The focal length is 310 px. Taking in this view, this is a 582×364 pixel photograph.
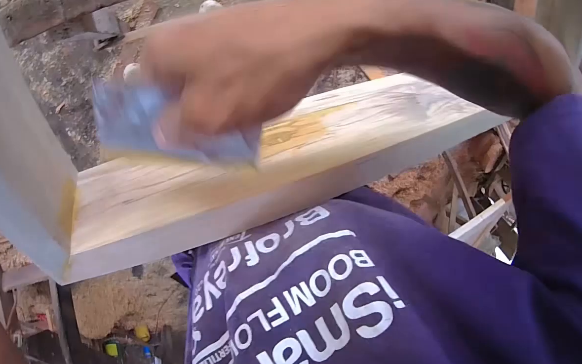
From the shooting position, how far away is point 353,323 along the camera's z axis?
0.175m

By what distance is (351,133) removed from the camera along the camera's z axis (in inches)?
12.68

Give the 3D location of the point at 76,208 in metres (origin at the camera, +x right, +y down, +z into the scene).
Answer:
(-0.226, 0.032, 0.264)

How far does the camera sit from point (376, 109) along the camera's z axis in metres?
0.354

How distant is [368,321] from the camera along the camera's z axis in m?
0.169

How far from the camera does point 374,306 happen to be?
0.174m

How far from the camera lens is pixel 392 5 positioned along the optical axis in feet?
0.393

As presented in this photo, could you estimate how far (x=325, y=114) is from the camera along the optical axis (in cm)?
35.2

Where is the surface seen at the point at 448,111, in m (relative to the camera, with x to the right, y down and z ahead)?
(0.202, -0.086, 0.344)

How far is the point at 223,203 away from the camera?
0.274m

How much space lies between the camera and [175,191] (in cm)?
27.6

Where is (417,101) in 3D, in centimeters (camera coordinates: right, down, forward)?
(16.5, -10.1, 36.2)

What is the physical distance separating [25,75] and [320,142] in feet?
3.825
